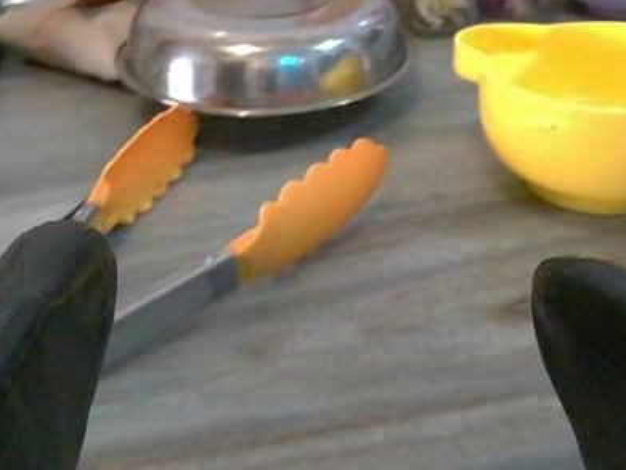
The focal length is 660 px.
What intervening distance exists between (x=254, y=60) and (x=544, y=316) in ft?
0.864

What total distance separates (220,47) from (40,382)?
0.289m

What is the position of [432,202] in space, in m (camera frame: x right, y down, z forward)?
(0.053, -0.014, 0.295)

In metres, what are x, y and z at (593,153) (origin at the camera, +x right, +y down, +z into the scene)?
(0.102, -0.030, 0.243)

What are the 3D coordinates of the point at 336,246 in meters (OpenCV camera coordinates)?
(0.009, 0.004, 0.270)

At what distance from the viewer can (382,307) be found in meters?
0.237

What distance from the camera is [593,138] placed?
239 mm

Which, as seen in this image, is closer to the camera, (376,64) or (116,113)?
(376,64)

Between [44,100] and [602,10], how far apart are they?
1.327 feet

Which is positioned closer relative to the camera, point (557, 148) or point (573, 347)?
point (573, 347)

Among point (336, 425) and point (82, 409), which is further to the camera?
point (336, 425)

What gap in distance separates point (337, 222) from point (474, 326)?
69 millimetres

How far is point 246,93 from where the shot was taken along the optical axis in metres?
0.332

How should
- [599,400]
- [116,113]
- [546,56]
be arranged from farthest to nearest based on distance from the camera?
[116,113], [546,56], [599,400]

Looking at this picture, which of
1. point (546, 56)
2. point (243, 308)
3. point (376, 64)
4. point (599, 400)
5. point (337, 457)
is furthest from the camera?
point (376, 64)

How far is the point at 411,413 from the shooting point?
0.647ft

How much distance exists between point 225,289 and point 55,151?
187 millimetres

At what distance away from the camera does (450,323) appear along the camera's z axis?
9.03 inches

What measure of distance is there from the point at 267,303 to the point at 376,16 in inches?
8.15

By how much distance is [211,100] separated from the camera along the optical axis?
13.14 inches

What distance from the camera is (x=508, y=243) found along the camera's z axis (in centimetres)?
26.6

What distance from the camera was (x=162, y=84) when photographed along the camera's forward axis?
0.344m

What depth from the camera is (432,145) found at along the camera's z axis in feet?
1.127
